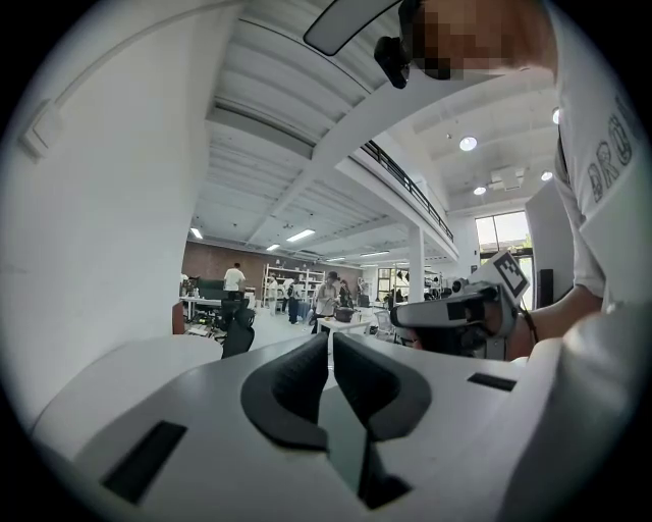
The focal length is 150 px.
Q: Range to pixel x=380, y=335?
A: approx. 8.7ft
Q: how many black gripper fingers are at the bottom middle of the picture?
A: there are two black gripper fingers.
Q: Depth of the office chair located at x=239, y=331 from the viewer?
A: approx. 4.1ft
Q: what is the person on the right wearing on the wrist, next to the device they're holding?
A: there's a dark band on their wrist, next to the device.
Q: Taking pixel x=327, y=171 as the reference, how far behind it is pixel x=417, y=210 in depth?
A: approx. 3.7ft
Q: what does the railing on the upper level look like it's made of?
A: dark metal
